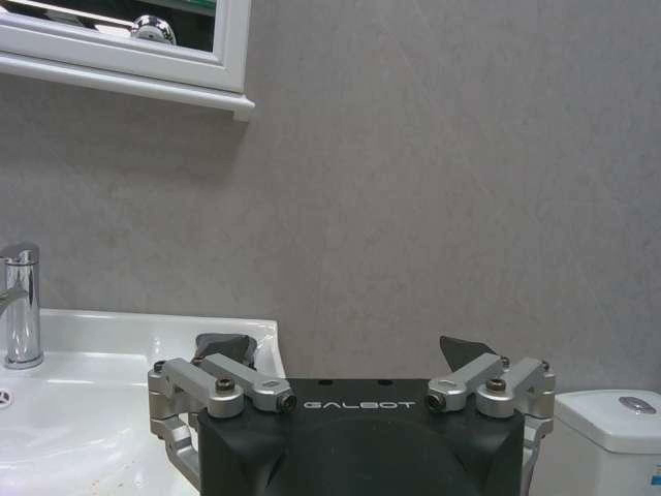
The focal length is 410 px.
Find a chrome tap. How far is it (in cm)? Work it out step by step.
Position in the image: (19, 300)
Endpoints: (18, 244), (23, 368)
Size in the image = √((23 − 18)² + (368 − 244)²) = 124 px
Actual size ≈ 19.6 cm
Distance from the camera = focal length × actual size / size in the image = 410 × 19.6 / 124 = 64.8 cm
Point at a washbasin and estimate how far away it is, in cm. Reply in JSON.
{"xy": [76, 438], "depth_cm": 59.1}
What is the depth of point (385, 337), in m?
0.847
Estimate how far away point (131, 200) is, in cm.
69.3
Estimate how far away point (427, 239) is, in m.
0.829
